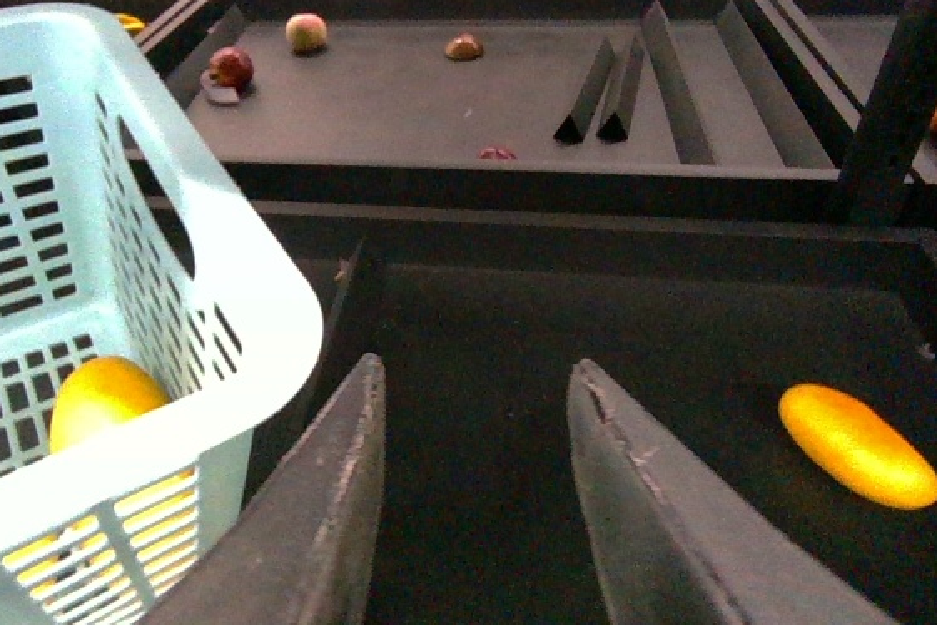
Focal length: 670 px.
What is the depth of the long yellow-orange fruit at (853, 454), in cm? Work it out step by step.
Actual size ≈ 6.3 cm
Edge pixels: (834, 478), (883, 419)
Apparent size = √((883 − 834)² + (478 − 419)²) = 77 px
Distance from the camera = focal length × actual size / apparent size = 670 × 6.3 / 77 = 54.8 cm
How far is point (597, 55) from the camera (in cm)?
121.2
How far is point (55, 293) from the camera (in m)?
0.41
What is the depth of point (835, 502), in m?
0.54
